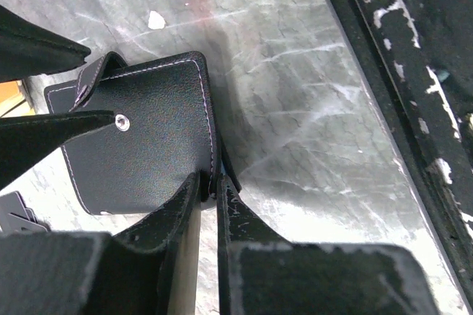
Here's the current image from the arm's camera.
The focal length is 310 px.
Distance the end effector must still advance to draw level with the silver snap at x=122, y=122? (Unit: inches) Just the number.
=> 1.0
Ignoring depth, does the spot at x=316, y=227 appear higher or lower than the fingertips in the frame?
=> lower
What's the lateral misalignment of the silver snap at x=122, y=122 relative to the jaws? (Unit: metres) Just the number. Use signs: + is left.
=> 0.045
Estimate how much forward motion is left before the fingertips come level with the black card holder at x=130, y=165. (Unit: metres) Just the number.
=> 0.012
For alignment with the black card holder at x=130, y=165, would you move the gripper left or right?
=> left
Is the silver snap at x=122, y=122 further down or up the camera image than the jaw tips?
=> up
